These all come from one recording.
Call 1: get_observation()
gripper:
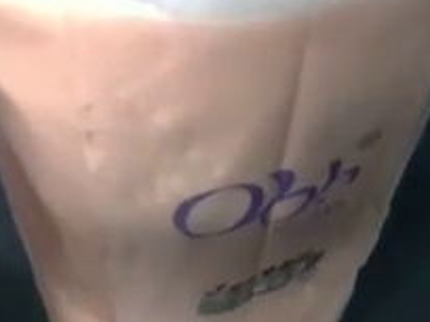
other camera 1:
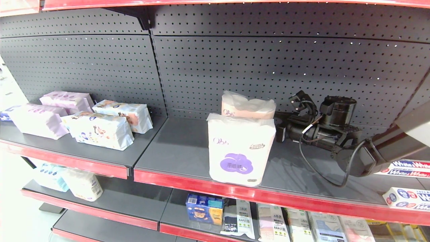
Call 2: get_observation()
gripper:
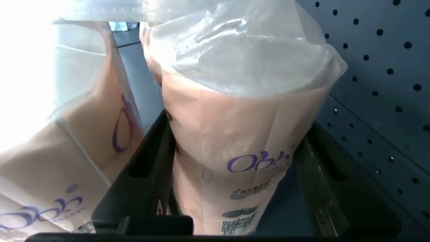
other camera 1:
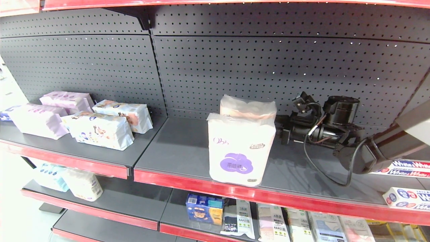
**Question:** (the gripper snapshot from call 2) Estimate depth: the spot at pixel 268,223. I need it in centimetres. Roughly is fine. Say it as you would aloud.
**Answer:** Twenty-three centimetres.

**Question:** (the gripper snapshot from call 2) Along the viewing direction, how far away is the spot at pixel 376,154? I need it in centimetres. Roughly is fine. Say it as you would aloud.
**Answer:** Twenty-two centimetres.

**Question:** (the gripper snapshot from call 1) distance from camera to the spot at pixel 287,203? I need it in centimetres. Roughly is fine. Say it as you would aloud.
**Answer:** Ten centimetres.

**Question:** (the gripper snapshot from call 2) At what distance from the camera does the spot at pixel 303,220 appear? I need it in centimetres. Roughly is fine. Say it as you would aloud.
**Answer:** Twenty-two centimetres.

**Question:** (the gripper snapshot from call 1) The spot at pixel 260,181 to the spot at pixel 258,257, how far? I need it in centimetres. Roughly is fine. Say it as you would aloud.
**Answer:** Two centimetres.

